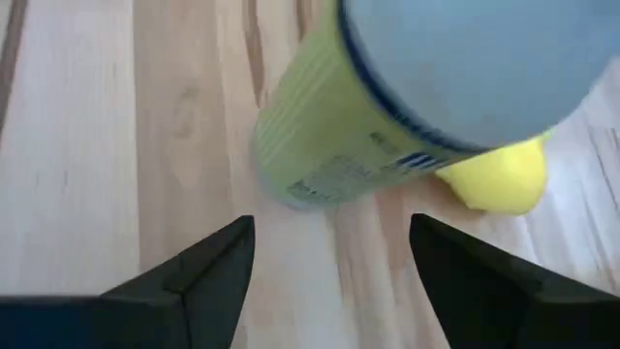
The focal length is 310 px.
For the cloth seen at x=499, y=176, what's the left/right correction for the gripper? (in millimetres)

Right: 105 mm.

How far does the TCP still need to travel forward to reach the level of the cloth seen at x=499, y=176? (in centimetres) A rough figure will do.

Approx. 8 cm.

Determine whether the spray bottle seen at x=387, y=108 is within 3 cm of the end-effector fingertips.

No.

